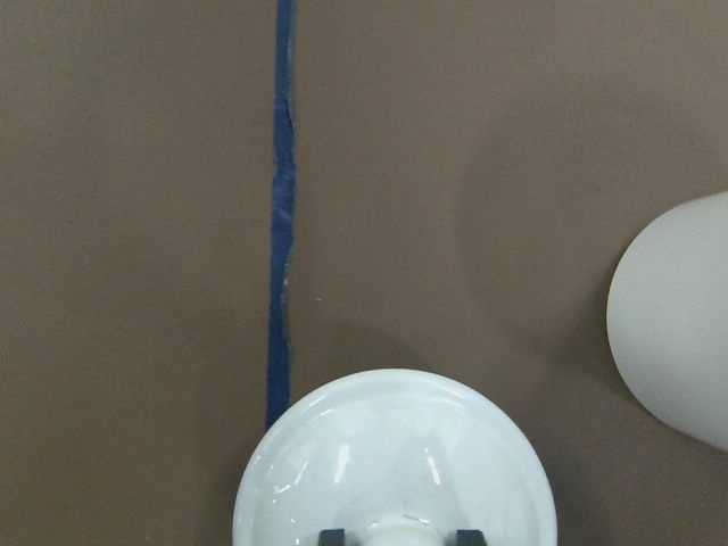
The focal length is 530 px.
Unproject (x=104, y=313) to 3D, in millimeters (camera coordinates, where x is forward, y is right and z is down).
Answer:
(214, -105, 15)

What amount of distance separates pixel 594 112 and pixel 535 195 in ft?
0.14

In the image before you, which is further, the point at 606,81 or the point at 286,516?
the point at 606,81

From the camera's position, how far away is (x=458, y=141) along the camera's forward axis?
0.712 feet

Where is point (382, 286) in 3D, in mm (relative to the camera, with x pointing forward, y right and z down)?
(215, 7, 4)

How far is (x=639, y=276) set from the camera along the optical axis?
19.6cm

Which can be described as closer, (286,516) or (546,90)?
(286,516)

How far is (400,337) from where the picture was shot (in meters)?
0.21

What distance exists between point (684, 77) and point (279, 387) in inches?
8.26

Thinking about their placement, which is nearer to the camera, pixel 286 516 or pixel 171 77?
pixel 286 516

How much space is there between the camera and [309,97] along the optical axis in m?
0.22

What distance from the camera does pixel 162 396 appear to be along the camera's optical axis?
0.700ft

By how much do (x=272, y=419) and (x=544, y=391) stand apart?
0.11 meters

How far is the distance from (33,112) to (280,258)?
118 millimetres

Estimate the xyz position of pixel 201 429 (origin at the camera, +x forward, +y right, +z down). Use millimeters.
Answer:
(213, -66, 62)

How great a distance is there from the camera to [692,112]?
218 millimetres

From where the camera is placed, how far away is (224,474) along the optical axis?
0.21 meters

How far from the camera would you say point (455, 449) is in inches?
6.90

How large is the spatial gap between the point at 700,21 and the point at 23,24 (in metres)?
0.28

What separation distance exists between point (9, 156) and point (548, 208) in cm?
22.1

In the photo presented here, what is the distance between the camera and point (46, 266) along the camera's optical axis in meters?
0.21
